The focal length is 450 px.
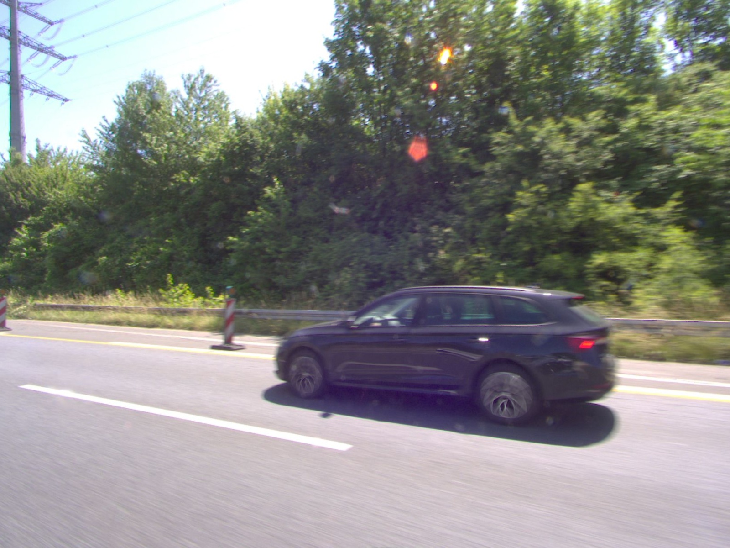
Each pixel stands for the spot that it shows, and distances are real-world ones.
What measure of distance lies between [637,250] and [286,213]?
13492 millimetres

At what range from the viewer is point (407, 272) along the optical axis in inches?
571

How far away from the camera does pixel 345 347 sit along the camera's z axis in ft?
18.9

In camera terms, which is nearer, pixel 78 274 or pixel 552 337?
pixel 552 337

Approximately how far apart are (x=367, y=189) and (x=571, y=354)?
61.2 feet

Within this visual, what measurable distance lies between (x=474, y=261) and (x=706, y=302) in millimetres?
5860

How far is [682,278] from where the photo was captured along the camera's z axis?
33.8 feet

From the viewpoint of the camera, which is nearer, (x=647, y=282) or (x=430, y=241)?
(x=647, y=282)

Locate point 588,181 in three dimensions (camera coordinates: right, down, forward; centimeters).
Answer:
(702, -280, 1383)

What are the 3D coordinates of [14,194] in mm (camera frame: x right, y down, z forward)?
(-28786, -6287, 38188)

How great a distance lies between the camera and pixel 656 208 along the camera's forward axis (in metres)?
13.1

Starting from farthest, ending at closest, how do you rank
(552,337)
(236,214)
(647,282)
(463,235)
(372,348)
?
(236,214) → (463,235) → (647,282) → (372,348) → (552,337)

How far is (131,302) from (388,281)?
13.6m

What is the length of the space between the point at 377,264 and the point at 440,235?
238 centimetres

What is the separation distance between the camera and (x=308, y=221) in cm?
2025

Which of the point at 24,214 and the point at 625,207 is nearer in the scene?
the point at 625,207

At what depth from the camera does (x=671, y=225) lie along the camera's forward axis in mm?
12074

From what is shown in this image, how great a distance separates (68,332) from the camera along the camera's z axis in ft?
51.0

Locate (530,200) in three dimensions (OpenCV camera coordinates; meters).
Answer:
(4.89, -2.07, 13.05)

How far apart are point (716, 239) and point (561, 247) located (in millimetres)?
4096

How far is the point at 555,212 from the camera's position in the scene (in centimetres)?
1333

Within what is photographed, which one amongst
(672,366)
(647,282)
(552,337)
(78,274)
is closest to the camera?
(552,337)

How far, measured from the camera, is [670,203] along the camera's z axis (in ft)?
41.4
